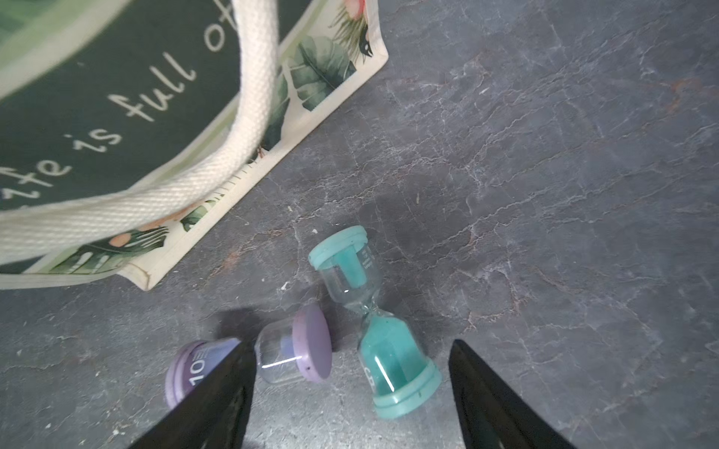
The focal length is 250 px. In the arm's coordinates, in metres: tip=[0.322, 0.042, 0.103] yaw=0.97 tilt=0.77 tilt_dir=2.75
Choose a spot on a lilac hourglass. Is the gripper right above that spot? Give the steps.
Lilac hourglass: at (311, 346)
Where the gripper would land: (374, 339)
Offset right in the image: about -0.038 m
Offset up in the image: about -0.005 m
Image right, in the arm's axes = (cos(yaw), sin(yaw)) = (cos(0.97), sin(0.97)) = (0.565, 0.825)
Image up, in the arm's axes = (-sin(yaw), cos(yaw)) = (-0.825, 0.565)
Move = offset right * image right + offset up * image up = -0.038 * (0.565, 0.825) + (-0.005) * (-0.825, 0.565) = (-0.017, -0.034) m
Target = tip + move = (0.322, 0.042) + (-0.017, -0.034) = (0.305, 0.008) m
Length of the move = sqrt((-0.017)^2 + (-0.034)^2) = 0.038 m
Lined up (within 0.02 m)? 0.038 >= 0.02, so no
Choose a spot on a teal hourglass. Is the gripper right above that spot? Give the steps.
Teal hourglass: at (383, 349)
Where the gripper would land: (374, 339)
Offset right in the image: about 0.006 m
Offset up in the image: about -0.005 m
Image right, in the arm's axes = (cos(yaw), sin(yaw)) = (cos(0.97), sin(0.97)) = (0.565, 0.825)
Image up, in the arm's axes = (-sin(yaw), cos(yaw)) = (-0.825, 0.565)
Move = offset right * image right + offset up * image up = 0.006 * (0.565, 0.825) + (-0.005) * (-0.825, 0.565) = (0.008, 0.002) m
Target = tip + move = (0.322, 0.042) + (0.008, 0.002) = (0.330, 0.044) m
Length of the move = sqrt(0.008^2 + 0.002^2) = 0.008 m
Lined up (within 0.02 m)? 0.008 < 0.02, so yes
